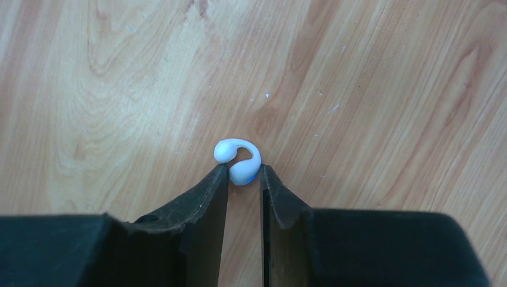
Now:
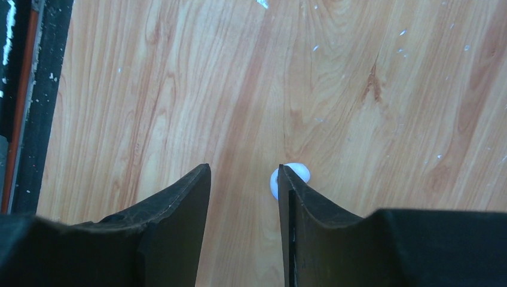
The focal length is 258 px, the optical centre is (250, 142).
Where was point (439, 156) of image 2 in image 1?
[267, 95]
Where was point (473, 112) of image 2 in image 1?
[308, 49]
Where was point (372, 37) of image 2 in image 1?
out of view
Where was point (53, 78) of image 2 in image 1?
out of view
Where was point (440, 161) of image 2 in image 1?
[267, 101]
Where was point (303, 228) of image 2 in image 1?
on the gripper
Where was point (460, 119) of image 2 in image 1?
[293, 55]
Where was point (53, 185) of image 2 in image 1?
out of view
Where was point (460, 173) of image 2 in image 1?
[288, 117]
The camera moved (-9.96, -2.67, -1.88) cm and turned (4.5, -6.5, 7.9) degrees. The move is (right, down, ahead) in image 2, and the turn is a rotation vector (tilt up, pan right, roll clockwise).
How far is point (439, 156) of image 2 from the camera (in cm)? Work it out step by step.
Match in image 1: (267, 95)
Lens distortion: small
Without the rotation = (267, 95) rotated by (-4.5, 6.5, -7.9) degrees = (291, 111)
Shift in x = 291 - 439 = -148 px
Pixels from centre = 291 - 250 = 41 px
Depth = (focal length * move right - pixels from centre * move ahead) / shift = (258 * (-9.96) - 41 * (-1.88)) / (-148) = (-2569.68 - (-77.08)) / (-148) = -2492.6 / (-148) = 16.8 cm
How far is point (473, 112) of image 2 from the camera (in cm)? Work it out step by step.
Match in image 1: (308, 49)
Lens distortion: small
Without the rotation = (308, 49) rotated by (-4.5, 6.5, -7.9) degrees = (325, 60)
Shift in x = 325 - 473 = -148 px
Pixels from centre = 325 - 250 = 75 px
Depth = (focal length * move right - pixels from centre * move ahead) / shift = (258 * (-9.96) - 75 * (-1.88)) / (-148) = (-2569.68 - (-141)) / (-148) = -2428.68 / (-148) = 16.4 cm
